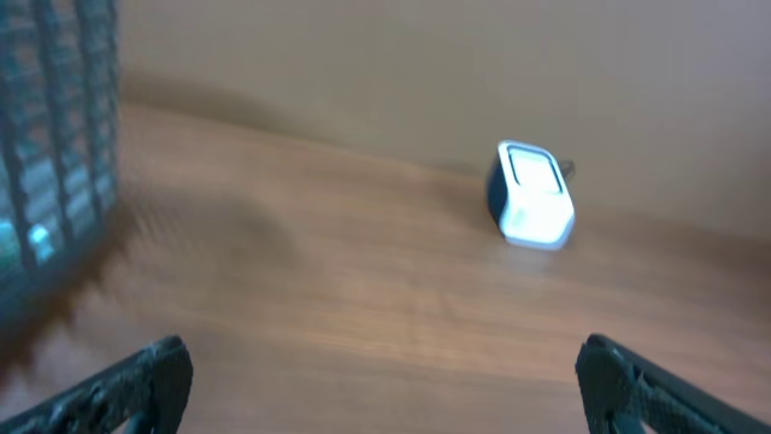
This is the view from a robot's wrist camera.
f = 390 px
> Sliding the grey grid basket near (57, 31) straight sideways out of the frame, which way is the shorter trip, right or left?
left
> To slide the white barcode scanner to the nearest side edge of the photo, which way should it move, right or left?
right
